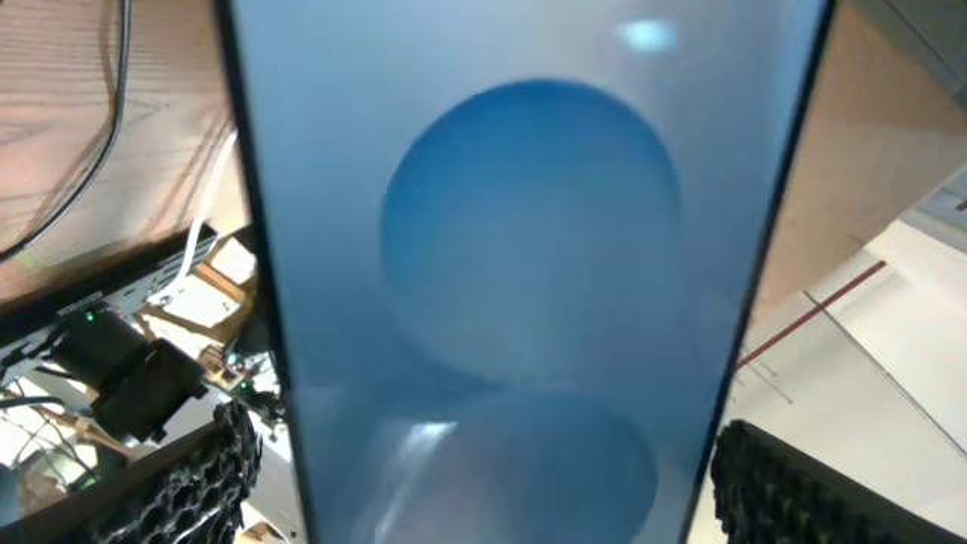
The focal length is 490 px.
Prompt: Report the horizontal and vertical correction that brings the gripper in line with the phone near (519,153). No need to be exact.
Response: 0 inches to the right / 2 inches up.

